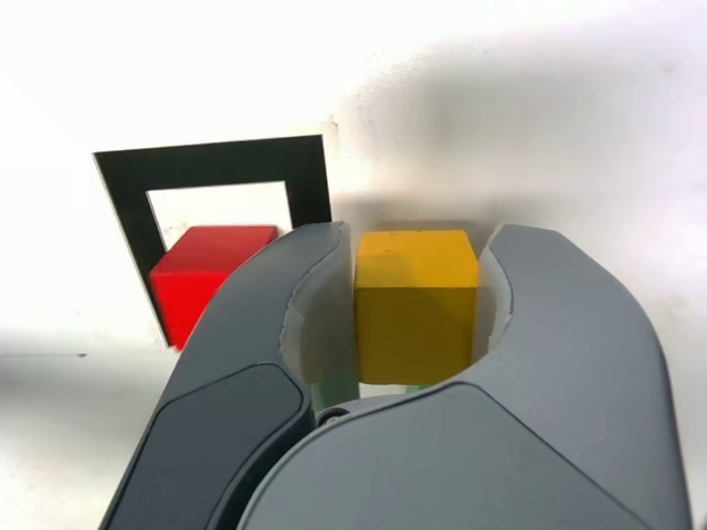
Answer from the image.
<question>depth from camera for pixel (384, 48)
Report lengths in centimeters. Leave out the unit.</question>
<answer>15.3</answer>
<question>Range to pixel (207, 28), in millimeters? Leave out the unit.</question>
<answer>153</answer>
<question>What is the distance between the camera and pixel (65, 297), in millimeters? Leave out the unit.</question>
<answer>220</answer>
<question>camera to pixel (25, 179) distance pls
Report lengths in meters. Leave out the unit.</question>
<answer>0.187</answer>
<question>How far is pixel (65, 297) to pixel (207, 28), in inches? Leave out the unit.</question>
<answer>6.1</answer>
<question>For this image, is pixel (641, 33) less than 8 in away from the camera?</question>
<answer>yes</answer>
